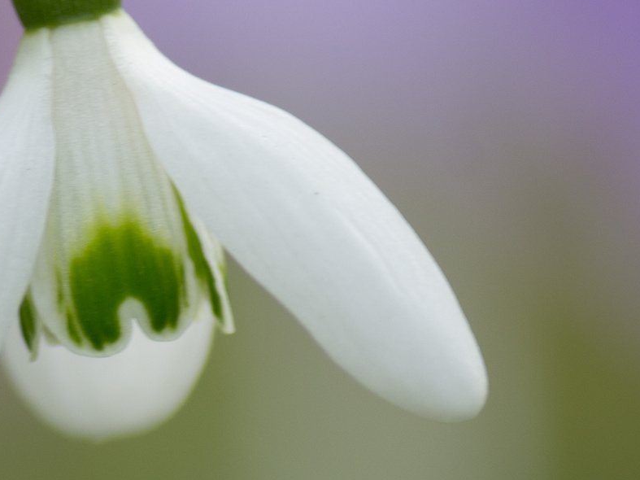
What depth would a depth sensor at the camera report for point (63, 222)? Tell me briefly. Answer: It's about 7.2 centimetres away.
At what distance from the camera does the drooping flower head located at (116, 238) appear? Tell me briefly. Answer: 7.3 centimetres from the camera.
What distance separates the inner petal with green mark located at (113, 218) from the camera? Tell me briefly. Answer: It's 7.2 centimetres away.
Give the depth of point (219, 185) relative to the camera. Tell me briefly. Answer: Close to 6.9 centimetres.
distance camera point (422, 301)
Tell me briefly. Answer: I'd say 6.7 centimetres.
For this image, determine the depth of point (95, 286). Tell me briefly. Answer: Estimated at 7.4 centimetres.
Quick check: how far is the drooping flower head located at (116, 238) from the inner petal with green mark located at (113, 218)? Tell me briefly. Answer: roughly 0.1 centimetres
